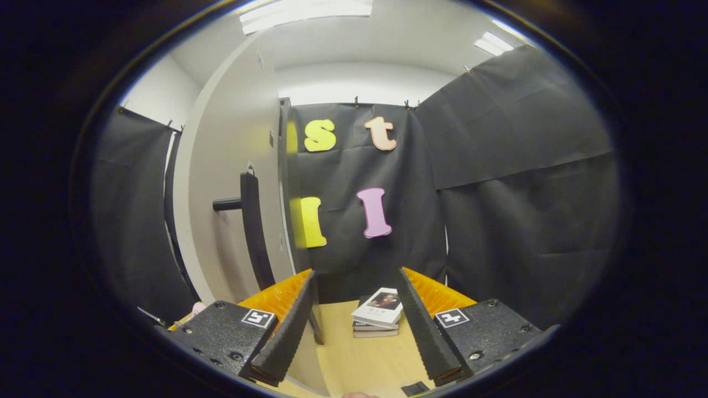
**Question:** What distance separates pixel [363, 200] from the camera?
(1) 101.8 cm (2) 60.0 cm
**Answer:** 1

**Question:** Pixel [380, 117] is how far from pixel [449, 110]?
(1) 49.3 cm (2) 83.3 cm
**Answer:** 1

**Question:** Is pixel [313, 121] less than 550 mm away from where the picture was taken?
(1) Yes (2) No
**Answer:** 2

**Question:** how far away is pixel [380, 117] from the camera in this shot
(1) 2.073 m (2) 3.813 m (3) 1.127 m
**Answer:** 3

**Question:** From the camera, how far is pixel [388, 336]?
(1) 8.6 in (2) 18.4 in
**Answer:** 2

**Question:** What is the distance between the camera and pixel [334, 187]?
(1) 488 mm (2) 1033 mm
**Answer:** 2

